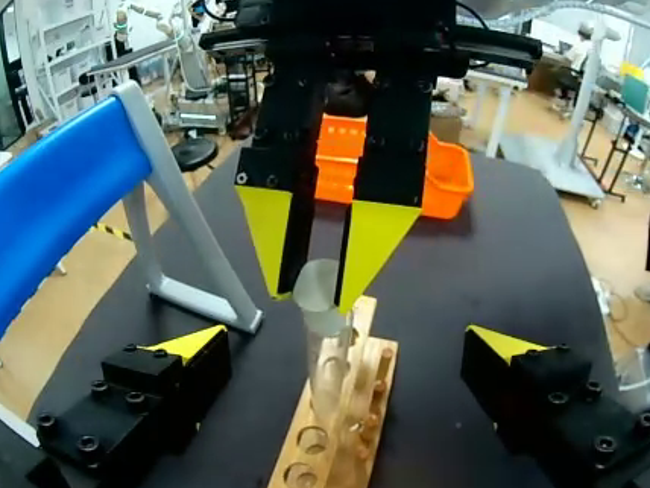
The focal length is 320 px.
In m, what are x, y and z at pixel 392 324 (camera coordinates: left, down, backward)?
(-0.076, 0.094, -0.358)

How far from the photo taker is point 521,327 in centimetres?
33.8

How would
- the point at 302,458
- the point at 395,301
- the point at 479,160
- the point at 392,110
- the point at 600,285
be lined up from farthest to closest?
the point at 600,285 > the point at 479,160 > the point at 395,301 > the point at 302,458 > the point at 392,110

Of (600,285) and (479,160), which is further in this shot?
(600,285)

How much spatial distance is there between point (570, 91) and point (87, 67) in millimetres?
6809

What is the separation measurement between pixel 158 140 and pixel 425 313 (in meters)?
0.332

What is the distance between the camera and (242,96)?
2499 mm

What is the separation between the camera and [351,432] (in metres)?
0.256

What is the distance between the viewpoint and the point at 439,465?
236mm

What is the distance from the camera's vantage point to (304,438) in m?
0.198

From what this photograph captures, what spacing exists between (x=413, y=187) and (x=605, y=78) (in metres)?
5.041

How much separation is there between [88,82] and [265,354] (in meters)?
3.541

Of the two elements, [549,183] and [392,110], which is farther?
[549,183]

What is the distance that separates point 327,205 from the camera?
51.6 centimetres

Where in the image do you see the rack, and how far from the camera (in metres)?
(324, 472), 0.176 metres

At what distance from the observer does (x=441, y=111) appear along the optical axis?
206.6 cm

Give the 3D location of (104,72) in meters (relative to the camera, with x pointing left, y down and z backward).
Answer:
(2.058, -1.486, -2.117)

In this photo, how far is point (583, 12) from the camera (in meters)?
2.761
